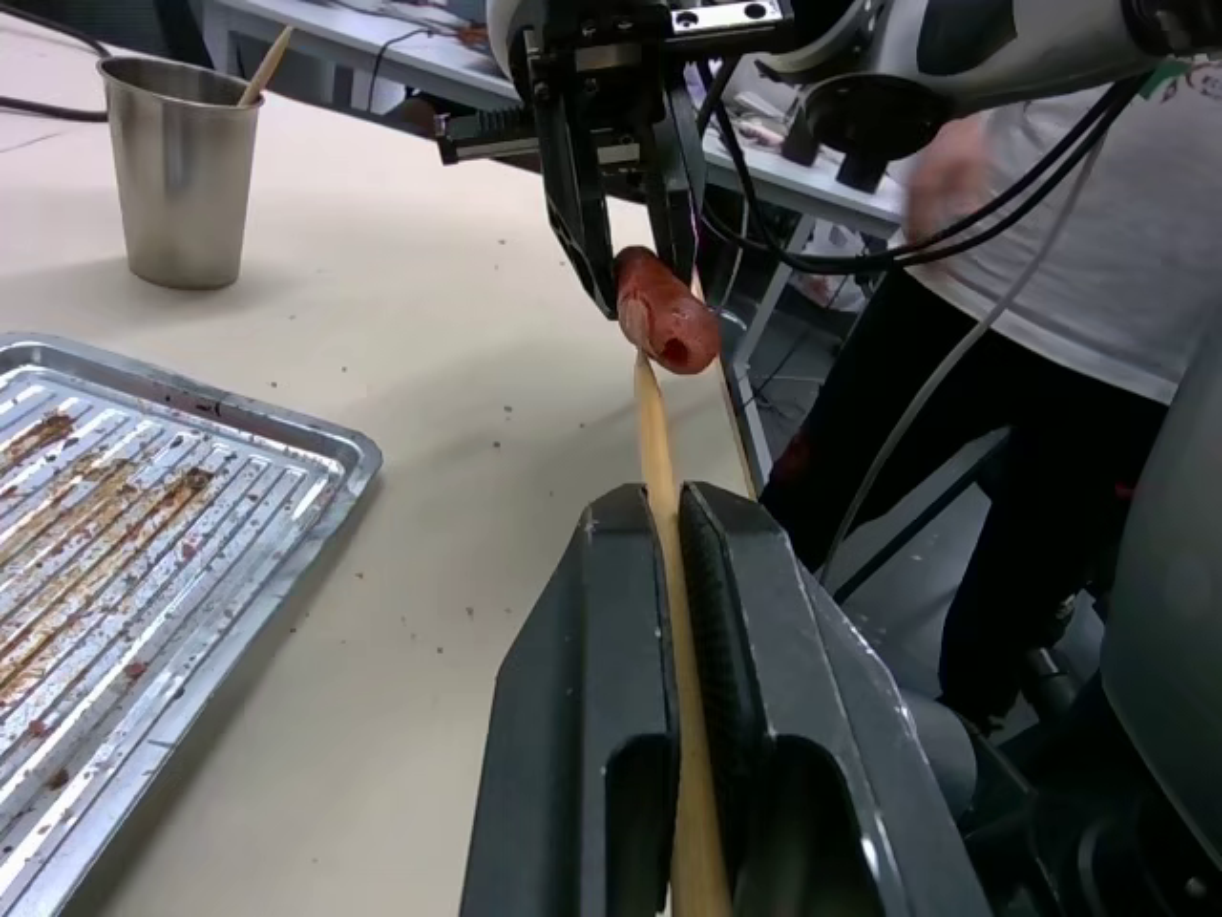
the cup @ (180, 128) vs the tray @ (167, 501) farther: cup
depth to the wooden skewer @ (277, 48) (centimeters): 34
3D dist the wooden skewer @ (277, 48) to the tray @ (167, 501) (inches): 9
